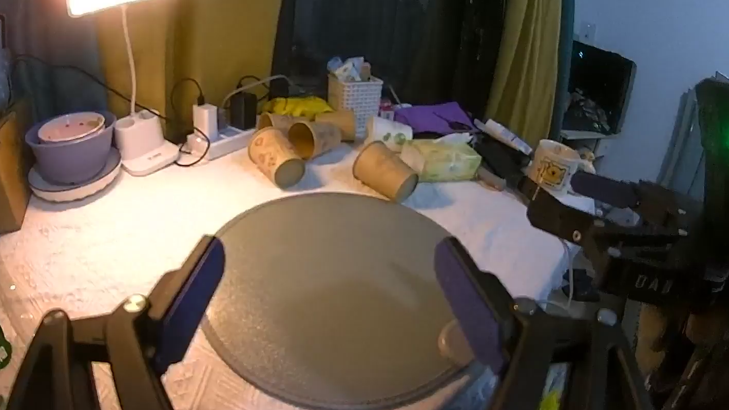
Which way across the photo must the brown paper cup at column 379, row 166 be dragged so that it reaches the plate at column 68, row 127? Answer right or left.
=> left
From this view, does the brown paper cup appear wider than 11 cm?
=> no
